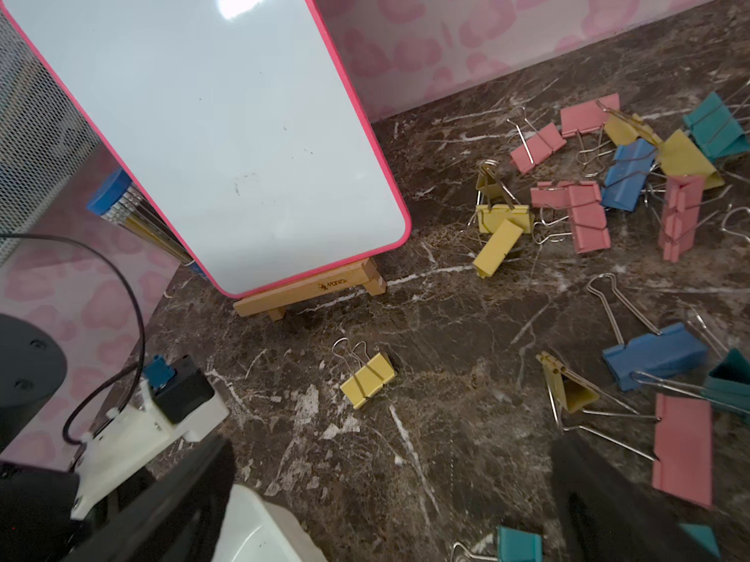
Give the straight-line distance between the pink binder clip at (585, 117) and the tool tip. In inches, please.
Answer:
14.4 inches in a straight line.
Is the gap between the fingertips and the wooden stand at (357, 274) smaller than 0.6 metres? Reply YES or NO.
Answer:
YES.
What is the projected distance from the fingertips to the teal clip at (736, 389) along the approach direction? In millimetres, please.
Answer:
68 millimetres along the approach axis.
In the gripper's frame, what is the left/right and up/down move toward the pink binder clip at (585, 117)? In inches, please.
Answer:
The gripper should go 7.8 inches to the right and 2.3 inches up.
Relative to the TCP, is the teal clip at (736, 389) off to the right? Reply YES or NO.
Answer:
YES.
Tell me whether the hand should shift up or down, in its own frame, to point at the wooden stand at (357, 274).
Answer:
For pointing at the wooden stand at (357, 274), the required vertical shift in the gripper's own frame is down.
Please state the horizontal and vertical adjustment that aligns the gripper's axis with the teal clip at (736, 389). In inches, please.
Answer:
The in-plane displacement from the gripper axis to the teal clip at (736, 389) amounts to 7.1 inches to the right and 1.8 inches down.
